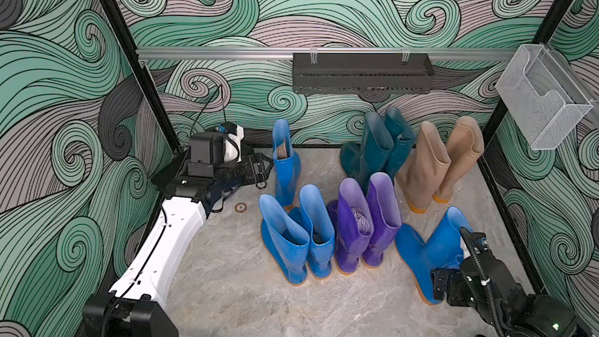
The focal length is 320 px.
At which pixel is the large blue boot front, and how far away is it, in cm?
(322, 245), 67.8 cm
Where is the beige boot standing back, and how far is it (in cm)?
(419, 177), 95.7 cm
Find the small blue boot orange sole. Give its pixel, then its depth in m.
(288, 164), 0.851 m
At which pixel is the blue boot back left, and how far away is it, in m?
(287, 245), 0.694 m
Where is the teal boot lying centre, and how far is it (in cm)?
(402, 141), 89.0 cm
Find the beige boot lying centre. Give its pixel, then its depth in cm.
(467, 141), 91.8 cm
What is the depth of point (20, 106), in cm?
61.5
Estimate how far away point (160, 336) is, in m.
0.423
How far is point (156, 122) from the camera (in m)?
1.143
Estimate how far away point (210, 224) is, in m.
1.018
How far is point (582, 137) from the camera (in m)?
0.814
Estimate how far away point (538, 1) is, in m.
0.872
